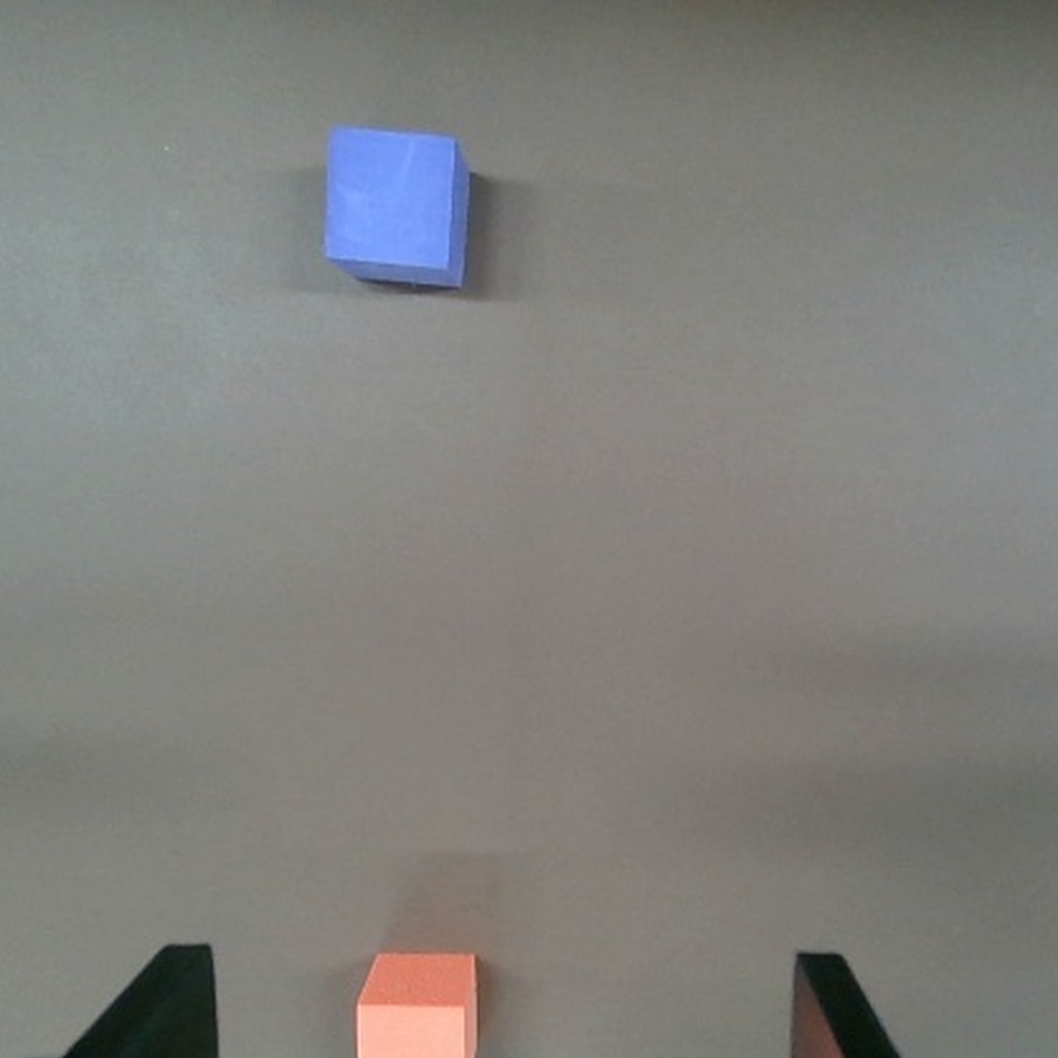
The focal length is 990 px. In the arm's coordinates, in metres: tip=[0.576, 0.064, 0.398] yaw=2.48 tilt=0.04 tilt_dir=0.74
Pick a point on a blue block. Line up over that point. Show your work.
Blue block: pixel (399, 183)
Where the gripper would land: (555, 608)
Gap right in the picture ≈ -0.069 m
Gap up in the picture ≈ 0.216 m
Picture right, in the arm's axes = (cos(yaw), sin(yaw)) = (cos(2.48), sin(2.48)) = (-0.789, 0.614)
Picture up, in the arm's axes = (-sin(yaw), cos(yaw)) = (-0.614, -0.789)
Move = gap right * picture right + gap up * picture up = -0.069 * (-0.789, 0.614) + 0.216 * (-0.614, -0.789) = (-0.078, -0.213) m
New position = tip + move = (0.576, 0.064) + (-0.078, -0.213) = (0.498, -0.149) m
Length of the move = sqrt((-0.078)^2 + (-0.213)^2) = 0.227 m
Already lined up (within 0.02 m)? 0.227 >= 0.02, so no
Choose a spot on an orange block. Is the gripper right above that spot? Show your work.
Orange block: pixel (414, 1008)
Where the gripper would land: (555, 608)
Gap right in the picture ≈ -0.081 m
Gap up in the picture ≈ -0.217 m
Picture right, in the arm's axes = (cos(yaw), sin(yaw)) = (cos(2.48), sin(2.48)) = (-0.789, 0.614)
Picture up, in the arm's axes = (-sin(yaw), cos(yaw)) = (-0.614, -0.789)
Move = gap right * picture right + gap up * picture up = -0.081 * (-0.789, 0.614) + (-0.217) * (-0.614, -0.789) = (0.197, 0.121) m
New position = tip + move = (0.576, 0.064) + (0.197, 0.121) = (0.773, 0.185) m
Length of the move = sqrt(0.197^2 + 0.121^2) = 0.231 m
Lined up (within 0.02 m)? 0.231 >= 0.02, so no
